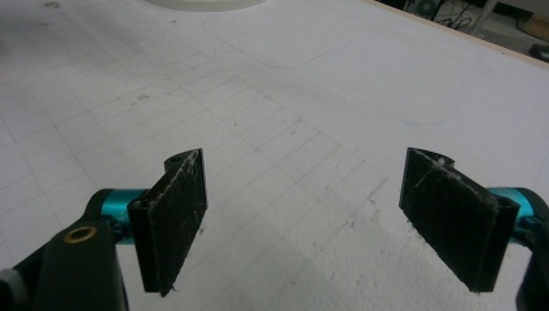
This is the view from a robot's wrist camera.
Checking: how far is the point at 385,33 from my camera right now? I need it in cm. Roughly 33.5 cm.
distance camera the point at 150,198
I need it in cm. Around 6.9 cm.
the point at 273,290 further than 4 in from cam Yes.
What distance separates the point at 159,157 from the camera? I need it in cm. I'd estimate 18.9 cm.
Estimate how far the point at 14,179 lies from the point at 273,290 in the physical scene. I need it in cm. Approximately 17.2 cm.
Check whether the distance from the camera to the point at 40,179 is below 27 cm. Yes.
